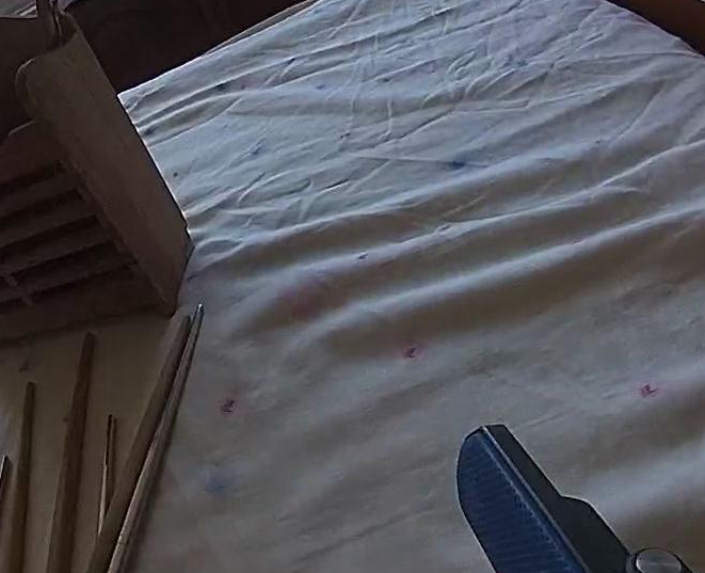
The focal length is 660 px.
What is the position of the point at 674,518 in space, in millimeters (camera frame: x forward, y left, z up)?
(160, -93, -64)

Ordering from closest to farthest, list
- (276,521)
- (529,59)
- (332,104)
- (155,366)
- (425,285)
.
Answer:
(276,521) → (425,285) → (155,366) → (529,59) → (332,104)

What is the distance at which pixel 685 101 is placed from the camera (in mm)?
289

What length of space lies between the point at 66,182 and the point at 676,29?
1.210 feet

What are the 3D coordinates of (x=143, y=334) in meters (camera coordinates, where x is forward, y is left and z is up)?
(0.307, 0.100, -0.024)

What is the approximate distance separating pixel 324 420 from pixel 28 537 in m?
0.130

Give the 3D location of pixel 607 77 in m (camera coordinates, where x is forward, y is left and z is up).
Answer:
(0.327, -0.143, 0.108)

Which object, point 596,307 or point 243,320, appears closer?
point 596,307

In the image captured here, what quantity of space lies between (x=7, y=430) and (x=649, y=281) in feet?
0.947

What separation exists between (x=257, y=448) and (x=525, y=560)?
154 mm

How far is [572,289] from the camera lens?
0.774 ft

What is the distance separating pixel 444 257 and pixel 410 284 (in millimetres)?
18

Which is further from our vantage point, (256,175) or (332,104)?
(332,104)

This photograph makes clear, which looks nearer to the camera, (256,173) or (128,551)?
(128,551)

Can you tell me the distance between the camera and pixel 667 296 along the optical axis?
0.218 meters

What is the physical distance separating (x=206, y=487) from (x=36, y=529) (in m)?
0.078

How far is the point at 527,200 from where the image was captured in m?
0.282

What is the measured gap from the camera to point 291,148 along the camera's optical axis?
389 mm

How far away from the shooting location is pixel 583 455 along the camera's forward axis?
0.187 metres

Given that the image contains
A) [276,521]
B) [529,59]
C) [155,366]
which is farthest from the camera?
[529,59]

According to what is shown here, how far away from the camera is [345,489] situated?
0.684 feet

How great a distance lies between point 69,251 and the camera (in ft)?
0.934

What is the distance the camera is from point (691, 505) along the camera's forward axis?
161mm
